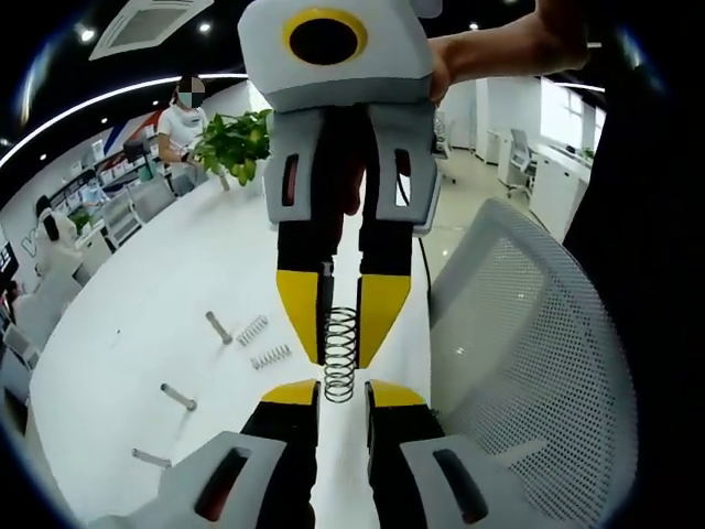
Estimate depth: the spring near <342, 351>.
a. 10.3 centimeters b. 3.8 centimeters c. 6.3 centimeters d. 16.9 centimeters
a.
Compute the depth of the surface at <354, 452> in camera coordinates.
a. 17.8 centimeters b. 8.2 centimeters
a.
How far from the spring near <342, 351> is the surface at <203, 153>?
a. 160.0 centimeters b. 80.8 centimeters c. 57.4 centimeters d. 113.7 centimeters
b.
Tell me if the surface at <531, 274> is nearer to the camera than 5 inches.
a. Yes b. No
b.
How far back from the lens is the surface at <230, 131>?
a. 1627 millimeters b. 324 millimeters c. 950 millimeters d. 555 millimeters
d.
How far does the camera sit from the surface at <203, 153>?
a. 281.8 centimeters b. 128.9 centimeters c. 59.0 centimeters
c.
